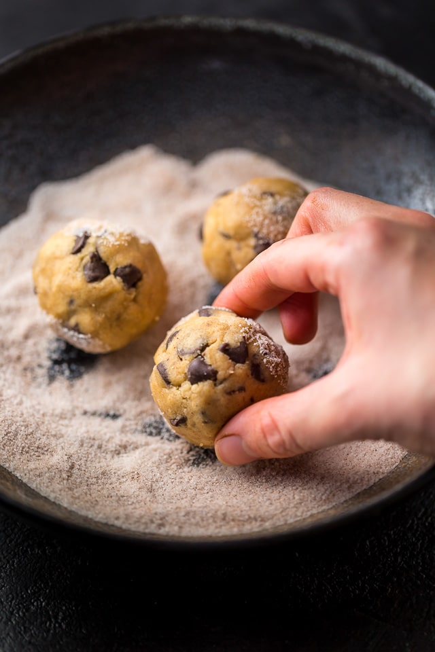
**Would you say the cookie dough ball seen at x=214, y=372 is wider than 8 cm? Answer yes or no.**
No

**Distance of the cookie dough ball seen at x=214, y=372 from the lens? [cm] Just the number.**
28.9

